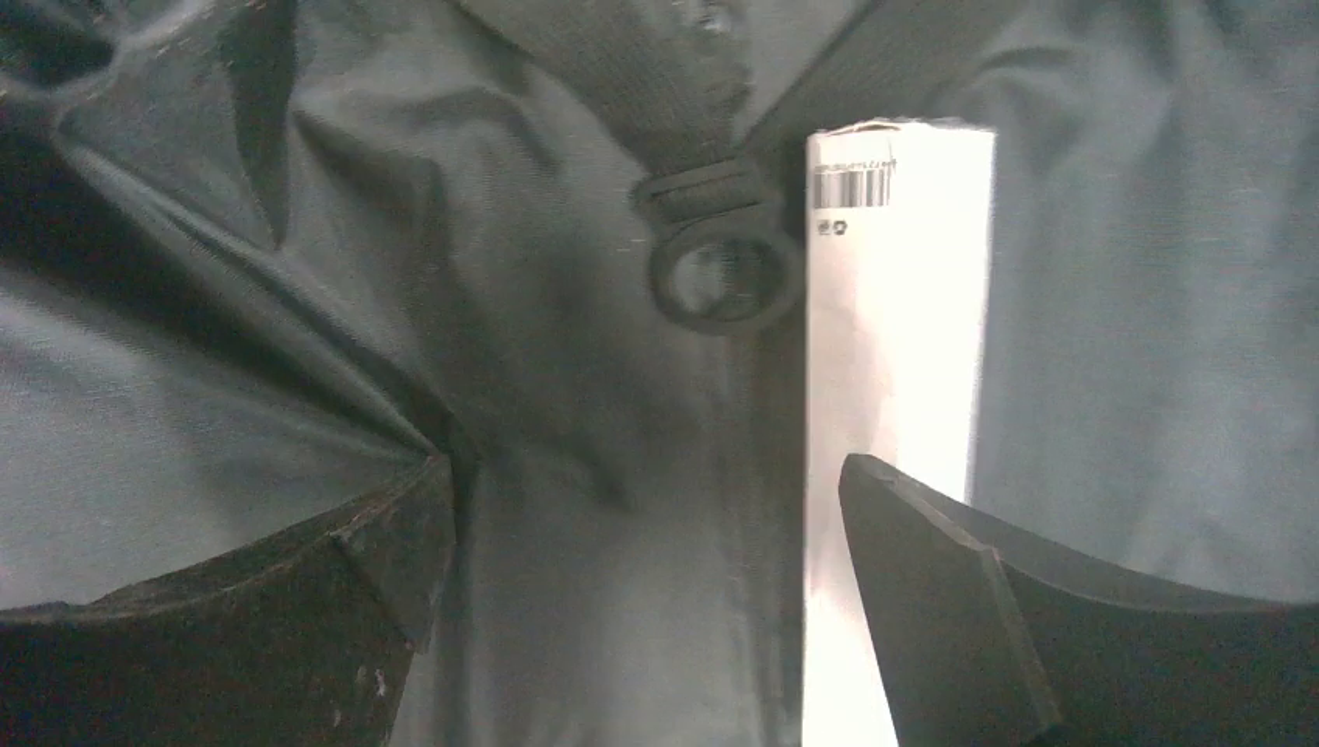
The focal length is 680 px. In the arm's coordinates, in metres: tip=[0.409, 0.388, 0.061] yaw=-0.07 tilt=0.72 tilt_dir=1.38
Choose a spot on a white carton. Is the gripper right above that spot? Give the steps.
White carton: at (899, 178)
Going straight down, the gripper lands at: (646, 452)
Gap right in the picture ≈ 0.049 m
Gap up in the picture ≈ 0.062 m
Picture right, in the arm's axes = (cos(yaw), sin(yaw)) = (cos(-0.07), sin(-0.07)) = (0.998, -0.070)
Picture up, in the arm's axes = (-sin(yaw), cos(yaw)) = (0.070, 0.998)
Move = gap right × picture right + gap up × picture up = 0.049 × (0.998, -0.070) + 0.062 × (0.070, 0.998) = (0.053, 0.058) m
Goal = tip + move = (0.409, 0.388) + (0.053, 0.058) = (0.462, 0.446) m
Length of the move = √(0.053² + 0.058²) = 0.079 m
Lined up (within 0.02 m)? 0.079 ≥ 0.02, so no
